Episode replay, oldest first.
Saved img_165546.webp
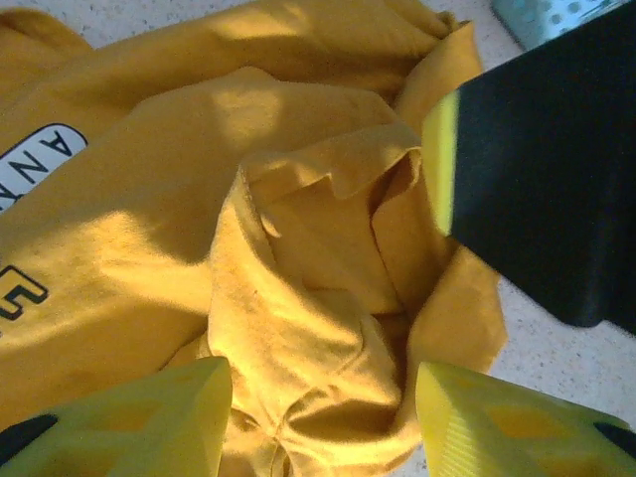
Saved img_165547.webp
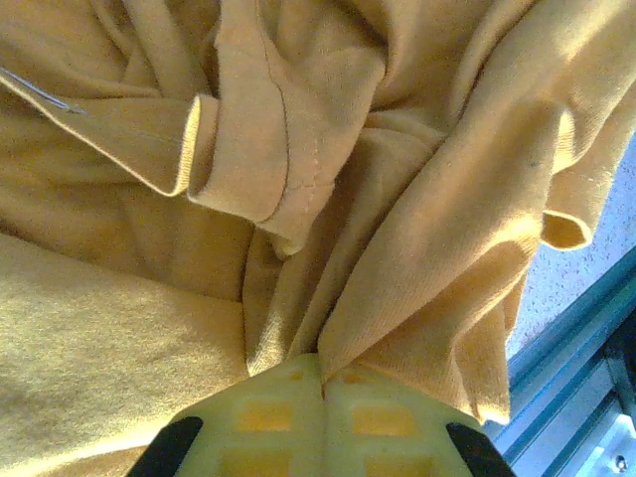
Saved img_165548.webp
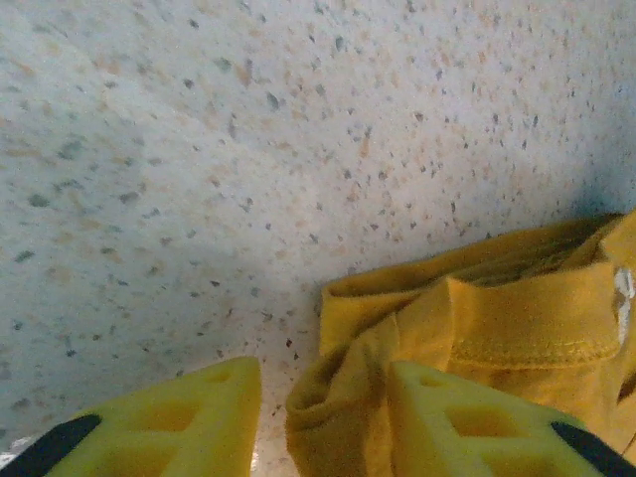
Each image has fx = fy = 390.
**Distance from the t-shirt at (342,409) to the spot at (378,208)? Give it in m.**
0.060

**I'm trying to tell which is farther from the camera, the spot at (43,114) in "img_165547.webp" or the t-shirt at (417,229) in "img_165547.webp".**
spot at (43,114) in "img_165547.webp"

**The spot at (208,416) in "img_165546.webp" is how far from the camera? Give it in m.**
0.079

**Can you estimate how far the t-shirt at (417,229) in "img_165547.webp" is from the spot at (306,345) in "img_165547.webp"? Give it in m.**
0.038

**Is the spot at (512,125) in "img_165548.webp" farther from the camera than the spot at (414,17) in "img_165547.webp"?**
yes

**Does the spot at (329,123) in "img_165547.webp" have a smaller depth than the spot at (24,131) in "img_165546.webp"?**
yes

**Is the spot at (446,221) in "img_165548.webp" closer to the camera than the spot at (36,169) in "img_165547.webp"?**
no

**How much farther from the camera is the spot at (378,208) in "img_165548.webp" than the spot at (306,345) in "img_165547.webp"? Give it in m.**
0.027

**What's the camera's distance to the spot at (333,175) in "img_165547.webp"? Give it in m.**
0.093

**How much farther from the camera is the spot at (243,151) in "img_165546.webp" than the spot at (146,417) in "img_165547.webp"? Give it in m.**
0.059

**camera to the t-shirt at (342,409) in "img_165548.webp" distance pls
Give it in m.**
0.089

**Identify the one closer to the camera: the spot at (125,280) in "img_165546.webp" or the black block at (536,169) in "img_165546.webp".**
black block at (536,169) in "img_165546.webp"

